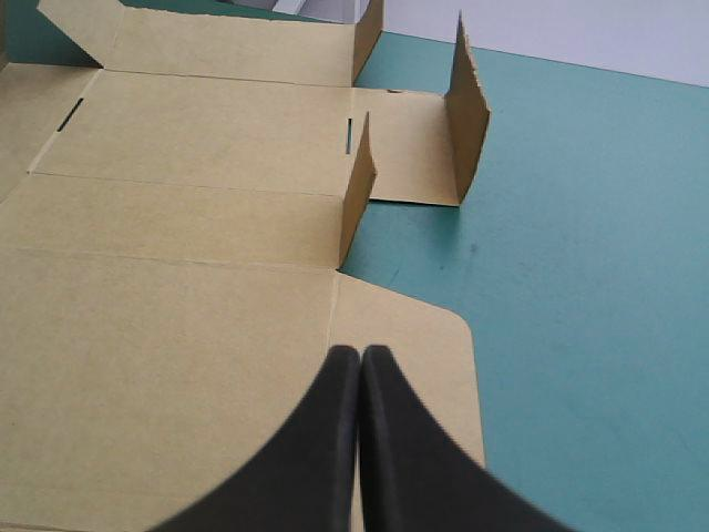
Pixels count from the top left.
From where this photo was taken, how far away is the brown cardboard box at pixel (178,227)? Answer: 44.5 cm
Which direction and how far sideways to align the fingertips with the brown cardboard box? Answer: left: 14.3 cm
